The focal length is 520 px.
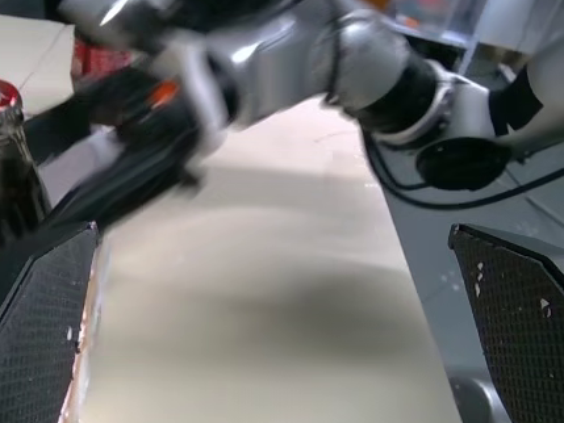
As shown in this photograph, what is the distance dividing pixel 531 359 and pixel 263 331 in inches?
11.20

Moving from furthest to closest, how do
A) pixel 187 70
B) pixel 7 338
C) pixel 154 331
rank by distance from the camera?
pixel 154 331, pixel 187 70, pixel 7 338

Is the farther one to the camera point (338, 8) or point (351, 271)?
point (351, 271)

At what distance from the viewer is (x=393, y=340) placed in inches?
14.87

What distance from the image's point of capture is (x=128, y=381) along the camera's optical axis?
302 millimetres

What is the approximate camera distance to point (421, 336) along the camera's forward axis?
1.267 feet

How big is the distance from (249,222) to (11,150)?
0.250 metres

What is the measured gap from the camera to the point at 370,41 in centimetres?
31.4

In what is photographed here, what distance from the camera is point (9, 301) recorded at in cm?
6.4

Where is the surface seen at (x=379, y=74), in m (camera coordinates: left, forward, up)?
(-0.060, 0.328, 0.086)

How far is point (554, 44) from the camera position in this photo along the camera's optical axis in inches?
13.94

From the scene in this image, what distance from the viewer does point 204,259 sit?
0.396 m

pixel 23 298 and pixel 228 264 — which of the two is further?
pixel 228 264

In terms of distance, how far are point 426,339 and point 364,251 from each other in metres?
0.092

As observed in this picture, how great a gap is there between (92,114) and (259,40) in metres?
0.102

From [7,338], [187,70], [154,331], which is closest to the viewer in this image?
[7,338]

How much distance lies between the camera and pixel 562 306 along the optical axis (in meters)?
0.074

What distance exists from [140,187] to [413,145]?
220 millimetres

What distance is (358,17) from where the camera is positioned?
1.017 feet

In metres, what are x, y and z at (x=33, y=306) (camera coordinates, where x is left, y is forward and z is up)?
(0.035, 0.070, -0.013)

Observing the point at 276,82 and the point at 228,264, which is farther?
the point at 228,264

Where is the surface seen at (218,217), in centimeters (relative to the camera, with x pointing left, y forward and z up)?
(5.4, 43.8, -0.5)
